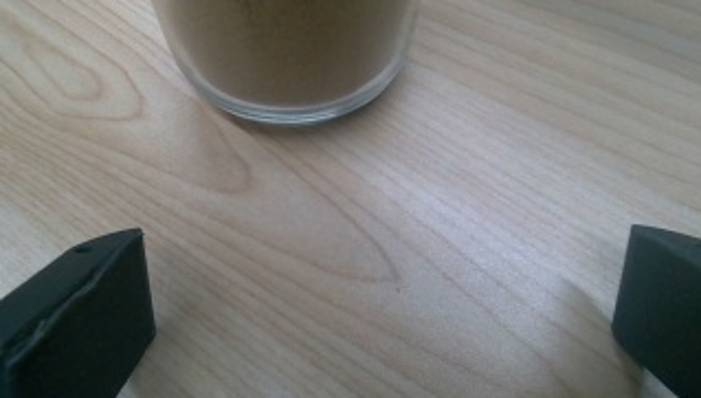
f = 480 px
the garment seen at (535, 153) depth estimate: Garment not found.
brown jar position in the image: (282, 20)
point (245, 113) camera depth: 10 cm.
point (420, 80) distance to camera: 11 cm.
